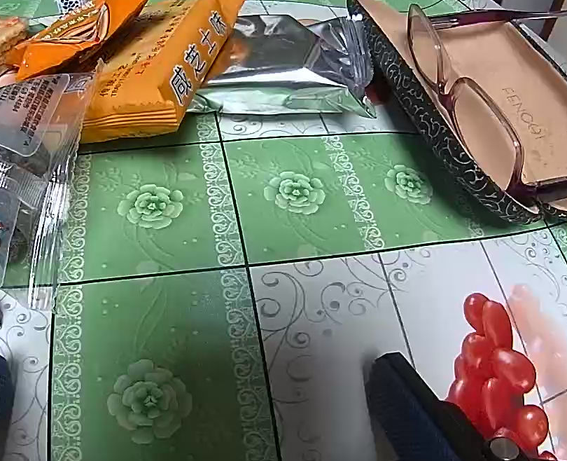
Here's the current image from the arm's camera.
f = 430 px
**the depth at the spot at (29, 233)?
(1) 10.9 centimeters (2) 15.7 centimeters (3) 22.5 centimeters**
(1)

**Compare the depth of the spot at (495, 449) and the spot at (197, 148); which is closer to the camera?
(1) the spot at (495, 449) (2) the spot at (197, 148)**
(1)

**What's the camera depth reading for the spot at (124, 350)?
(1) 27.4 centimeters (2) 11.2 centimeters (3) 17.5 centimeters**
(2)

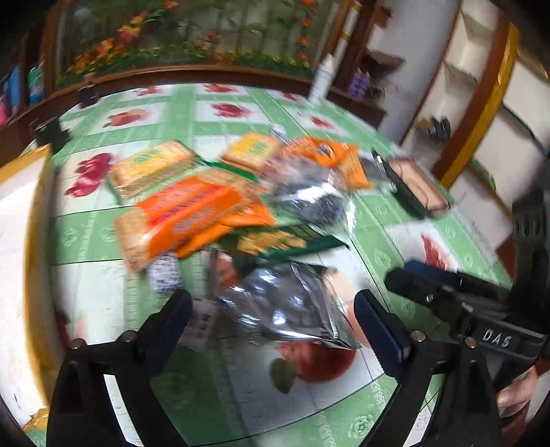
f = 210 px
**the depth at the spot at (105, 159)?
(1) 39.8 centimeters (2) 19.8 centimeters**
(2)

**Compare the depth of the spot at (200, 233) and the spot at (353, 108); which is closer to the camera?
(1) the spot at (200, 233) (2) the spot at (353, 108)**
(1)

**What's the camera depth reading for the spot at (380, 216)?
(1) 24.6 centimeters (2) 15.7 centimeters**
(1)

